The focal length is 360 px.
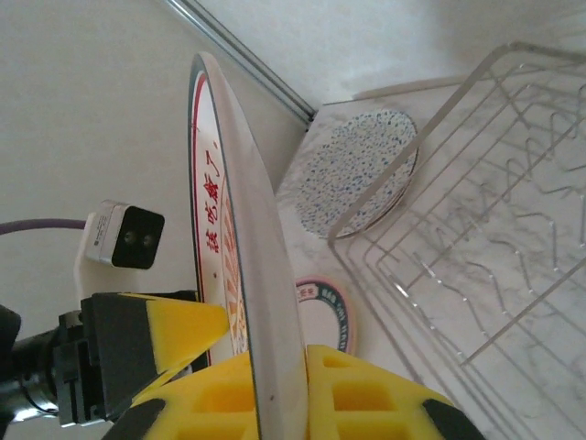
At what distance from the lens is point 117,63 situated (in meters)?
0.654

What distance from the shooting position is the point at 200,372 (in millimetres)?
74

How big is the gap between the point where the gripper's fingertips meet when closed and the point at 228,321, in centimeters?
9.9

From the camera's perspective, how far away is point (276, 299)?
0.214 ft

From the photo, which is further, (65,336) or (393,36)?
(393,36)

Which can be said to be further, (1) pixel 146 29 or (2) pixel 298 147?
(2) pixel 298 147

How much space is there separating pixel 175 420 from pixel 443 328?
0.415 metres

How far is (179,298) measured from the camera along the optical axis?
0.842 feet

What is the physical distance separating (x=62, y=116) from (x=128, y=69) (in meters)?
0.147

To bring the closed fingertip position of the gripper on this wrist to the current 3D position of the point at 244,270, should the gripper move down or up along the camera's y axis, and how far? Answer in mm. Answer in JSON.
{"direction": "up", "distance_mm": 28}

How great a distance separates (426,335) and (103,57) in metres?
0.691

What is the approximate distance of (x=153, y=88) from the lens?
698 millimetres

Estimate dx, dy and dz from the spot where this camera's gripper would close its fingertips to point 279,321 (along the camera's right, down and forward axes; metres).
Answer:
(-0.003, -0.019, -0.029)

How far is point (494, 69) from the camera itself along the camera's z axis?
50.5 centimetres

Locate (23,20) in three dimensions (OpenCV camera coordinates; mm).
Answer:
(-427, -321, 568)

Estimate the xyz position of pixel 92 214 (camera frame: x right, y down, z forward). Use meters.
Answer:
(-0.136, -0.005, 0.243)

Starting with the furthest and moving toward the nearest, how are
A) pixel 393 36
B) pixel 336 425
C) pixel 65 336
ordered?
pixel 393 36 → pixel 65 336 → pixel 336 425

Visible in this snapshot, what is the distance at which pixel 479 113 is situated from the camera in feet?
1.671

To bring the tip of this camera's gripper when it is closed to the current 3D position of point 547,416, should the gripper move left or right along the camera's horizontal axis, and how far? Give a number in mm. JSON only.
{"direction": "right", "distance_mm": 224}

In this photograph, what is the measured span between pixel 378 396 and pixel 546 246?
39.5 centimetres

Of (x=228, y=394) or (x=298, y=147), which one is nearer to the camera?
(x=228, y=394)

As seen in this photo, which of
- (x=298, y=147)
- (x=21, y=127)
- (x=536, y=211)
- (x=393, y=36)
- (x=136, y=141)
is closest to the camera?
(x=536, y=211)

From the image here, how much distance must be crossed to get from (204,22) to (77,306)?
0.602 m

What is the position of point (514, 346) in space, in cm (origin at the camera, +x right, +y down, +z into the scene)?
(22.1, 12.2, 35.6)

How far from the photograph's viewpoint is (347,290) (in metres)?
0.540

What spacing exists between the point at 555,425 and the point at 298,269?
409 mm

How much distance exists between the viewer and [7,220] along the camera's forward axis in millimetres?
587
